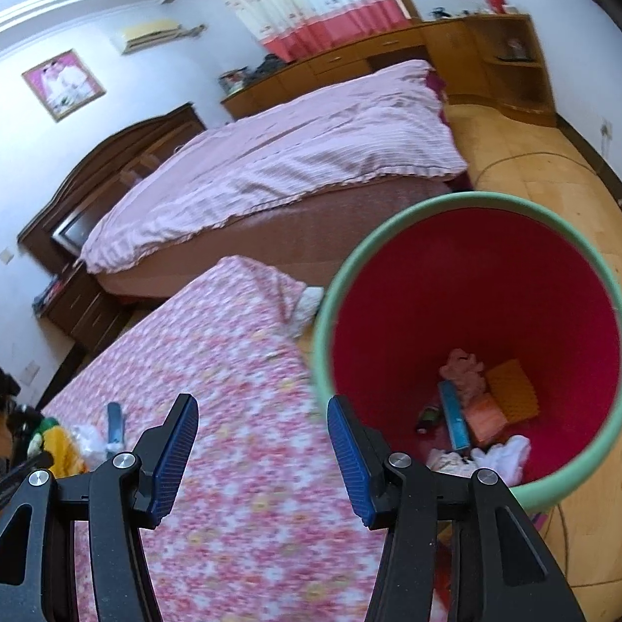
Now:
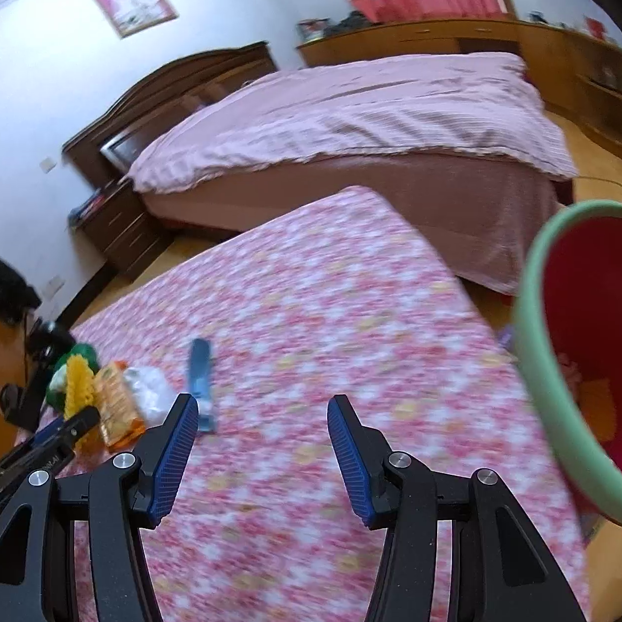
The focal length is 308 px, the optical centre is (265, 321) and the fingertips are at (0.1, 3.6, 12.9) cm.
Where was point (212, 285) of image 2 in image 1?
[127, 360]
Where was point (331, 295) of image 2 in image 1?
[191, 356]
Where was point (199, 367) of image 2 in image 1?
[117, 422]
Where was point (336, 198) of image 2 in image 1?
[210, 272]
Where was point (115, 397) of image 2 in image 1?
[74, 450]
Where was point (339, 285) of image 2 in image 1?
[197, 348]
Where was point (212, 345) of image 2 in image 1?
[123, 406]
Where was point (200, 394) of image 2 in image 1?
[116, 439]
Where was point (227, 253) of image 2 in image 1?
[137, 333]
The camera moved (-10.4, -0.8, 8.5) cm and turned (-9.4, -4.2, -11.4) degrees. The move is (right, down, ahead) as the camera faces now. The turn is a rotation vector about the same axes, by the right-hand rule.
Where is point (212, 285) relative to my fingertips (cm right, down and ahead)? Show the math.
Same point in image 1: (127, 360)
Lens distortion: too large to triangulate
Depth by eye ~ 31.4 cm
Right of the camera = (x - centre x) * depth / focal length = (212 - 265) * 31.4 / 308 = -5.4 cm
Down from the camera = (y - centre y) * depth / focal length = (285 - 321) * 31.4 / 308 = -3.7 cm
From the fingertips = (right, down, depth) - fingertips = (-5.4, -3.7, 31.4) - (0.1, 3.6, 12.9) = (-5.5, -7.3, 18.5) cm
Between the fingers? no
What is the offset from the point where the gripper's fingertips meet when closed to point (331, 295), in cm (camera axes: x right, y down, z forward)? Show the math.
Same point in image 1: (191, 356)
Lens distortion: small
Corrected for the turn = (191, 356) rotated by (9.4, 4.2, 11.4) degrees = (214, 293)
Parallax in x = 214 - 331 = -117 px
Pixels from centre = 214 - 265 = -51 px
Depth = (focal length * move right - pixels from centre * move ahead) / parallax = (308 * (-10.4) - (-51) * 8.5) / (-117) = (-3203.2 - (-433.5)) / (-117) = -2769.7 / (-117) = 23.7 cm
Right of the camera ~ 5.2 cm
Down from the camera ~ -2.1 cm
From the fingertips = (right, down, depth) - fingertips = (5.2, -2.1, 23.7) - (0.1, 3.6, 12.9) = (5.1, -5.7, 10.8) cm
Between the fingers? no
